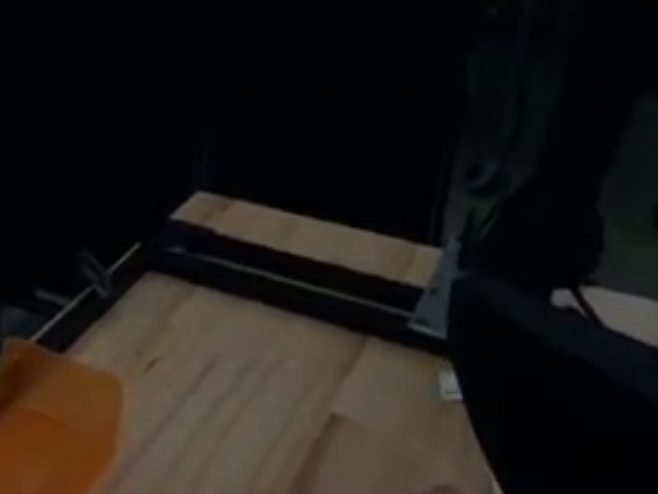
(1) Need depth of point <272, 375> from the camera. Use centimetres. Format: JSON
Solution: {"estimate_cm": 74.2}
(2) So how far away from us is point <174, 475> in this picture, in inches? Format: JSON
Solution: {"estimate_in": 24.8}
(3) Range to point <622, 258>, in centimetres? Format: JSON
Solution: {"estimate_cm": 245.7}
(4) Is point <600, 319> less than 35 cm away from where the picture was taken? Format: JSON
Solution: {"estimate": false}
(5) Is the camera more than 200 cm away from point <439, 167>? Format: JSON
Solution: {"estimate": false}
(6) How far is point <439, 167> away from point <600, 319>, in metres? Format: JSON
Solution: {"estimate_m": 0.557}
